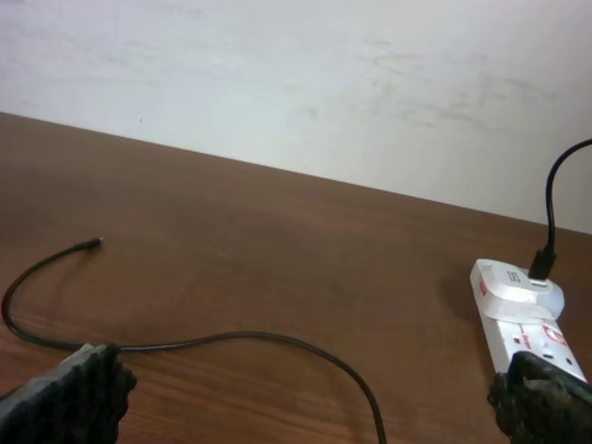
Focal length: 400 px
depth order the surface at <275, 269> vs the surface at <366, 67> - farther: the surface at <366, 67>
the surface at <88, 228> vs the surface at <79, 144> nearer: the surface at <88, 228>
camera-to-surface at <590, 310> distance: 0.420 m
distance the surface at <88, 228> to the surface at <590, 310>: 0.549 m
